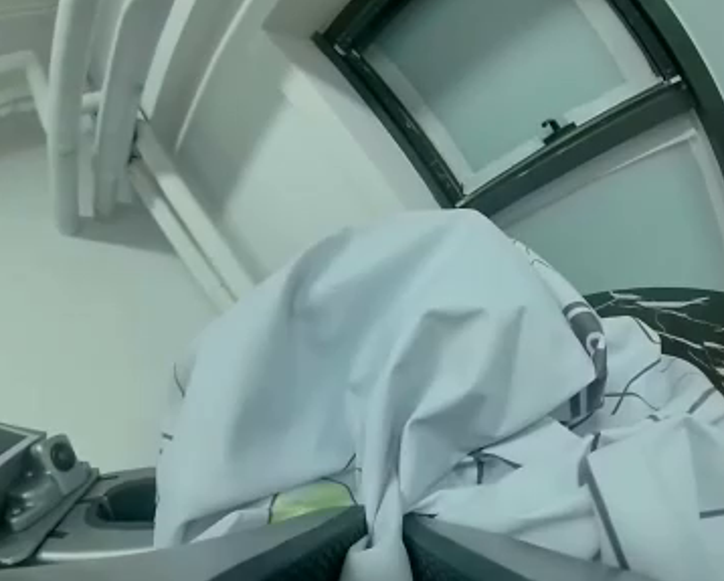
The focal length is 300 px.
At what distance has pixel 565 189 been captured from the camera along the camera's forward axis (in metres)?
0.898

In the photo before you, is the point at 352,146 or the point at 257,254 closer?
the point at 352,146

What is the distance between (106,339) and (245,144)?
0.972m

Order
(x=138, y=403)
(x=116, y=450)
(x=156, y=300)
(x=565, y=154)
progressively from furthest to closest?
(x=156, y=300) → (x=138, y=403) → (x=116, y=450) → (x=565, y=154)

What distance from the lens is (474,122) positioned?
38.99 inches

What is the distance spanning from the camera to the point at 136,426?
101.7 centimetres

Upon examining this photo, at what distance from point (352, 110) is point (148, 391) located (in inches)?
52.21

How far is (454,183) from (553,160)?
34.1 cm

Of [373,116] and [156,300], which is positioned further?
[156,300]

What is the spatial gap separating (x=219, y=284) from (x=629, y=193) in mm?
1507

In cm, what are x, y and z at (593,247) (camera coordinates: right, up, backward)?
(79.8, 17.9, -91.5)

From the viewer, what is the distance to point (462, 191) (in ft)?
3.545

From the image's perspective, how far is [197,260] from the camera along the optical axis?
3.920 ft

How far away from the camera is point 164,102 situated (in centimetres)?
109.1

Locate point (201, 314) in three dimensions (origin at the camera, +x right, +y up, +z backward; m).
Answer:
(-0.789, -0.098, -1.418)

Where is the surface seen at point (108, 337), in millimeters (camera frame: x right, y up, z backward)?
(-1090, -152, -1103)

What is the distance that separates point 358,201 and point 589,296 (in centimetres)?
72.2

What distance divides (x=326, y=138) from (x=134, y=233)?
3.715 ft

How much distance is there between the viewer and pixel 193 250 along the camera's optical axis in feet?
3.892

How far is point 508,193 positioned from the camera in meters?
0.973

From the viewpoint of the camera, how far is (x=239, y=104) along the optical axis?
1.027m

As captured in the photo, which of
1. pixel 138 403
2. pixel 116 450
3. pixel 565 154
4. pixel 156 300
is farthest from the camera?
pixel 156 300

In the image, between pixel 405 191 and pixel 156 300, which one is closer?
pixel 405 191
